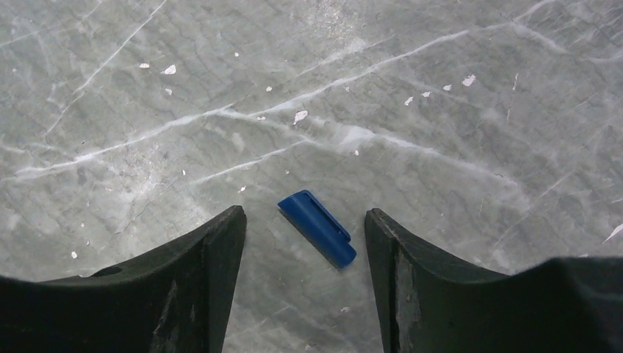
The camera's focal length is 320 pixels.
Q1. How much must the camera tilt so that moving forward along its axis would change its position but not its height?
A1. 88°.

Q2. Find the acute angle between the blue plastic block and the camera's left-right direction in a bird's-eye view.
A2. 46°.

